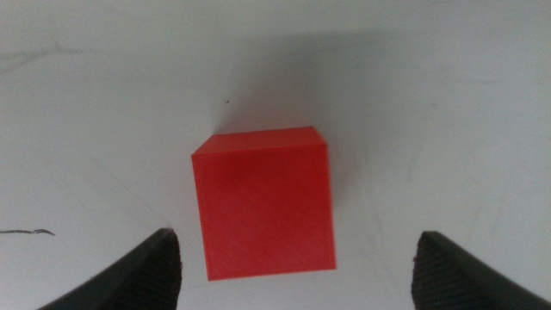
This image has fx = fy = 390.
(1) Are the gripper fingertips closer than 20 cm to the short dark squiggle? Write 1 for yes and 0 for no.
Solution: 1
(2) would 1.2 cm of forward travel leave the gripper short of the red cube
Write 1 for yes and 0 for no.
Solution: 1
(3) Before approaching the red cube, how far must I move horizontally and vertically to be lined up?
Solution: 1.1 cm left / 0.7 cm up
